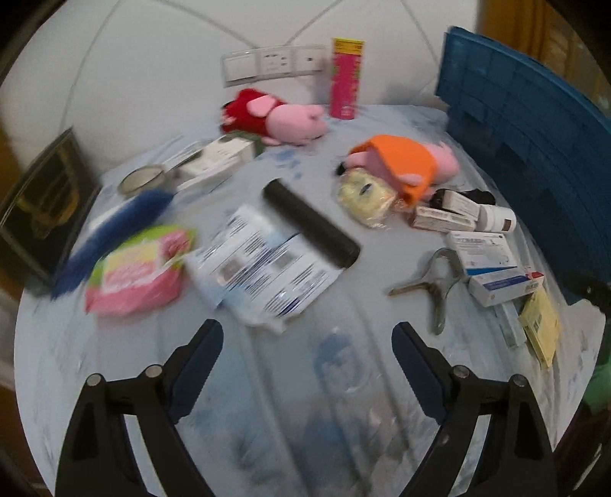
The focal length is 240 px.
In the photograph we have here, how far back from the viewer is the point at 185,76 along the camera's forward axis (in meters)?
0.35

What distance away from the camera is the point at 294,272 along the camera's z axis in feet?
0.77

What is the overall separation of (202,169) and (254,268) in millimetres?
191

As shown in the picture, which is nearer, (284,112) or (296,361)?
(296,361)

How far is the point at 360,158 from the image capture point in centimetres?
29.6

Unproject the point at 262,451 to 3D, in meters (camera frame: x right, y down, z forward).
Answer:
(-0.038, 0.172, 0.154)

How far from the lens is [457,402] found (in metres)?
0.05

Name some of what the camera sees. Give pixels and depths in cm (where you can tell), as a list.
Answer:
- desk (114, 363)
- black roll (311, 225): 26.0 cm
- pink wipes pack (133, 268): 22.2 cm
- blue feather (110, 225): 23.9 cm
- pink tube (346, 76): 38.4 cm
- red plush (267, 115): 35.0 cm

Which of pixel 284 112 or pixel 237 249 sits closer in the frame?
pixel 237 249

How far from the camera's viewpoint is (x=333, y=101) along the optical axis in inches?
17.63

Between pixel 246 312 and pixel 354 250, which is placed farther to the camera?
pixel 354 250

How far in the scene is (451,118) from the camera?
14.86 inches

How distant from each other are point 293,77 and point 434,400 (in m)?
0.63

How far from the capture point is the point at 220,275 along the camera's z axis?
233 millimetres

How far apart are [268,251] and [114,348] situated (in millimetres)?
227

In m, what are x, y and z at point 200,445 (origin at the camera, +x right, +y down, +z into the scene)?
(-0.098, 0.176, 0.152)

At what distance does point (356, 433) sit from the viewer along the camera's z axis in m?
0.17

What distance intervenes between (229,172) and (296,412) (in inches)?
13.22
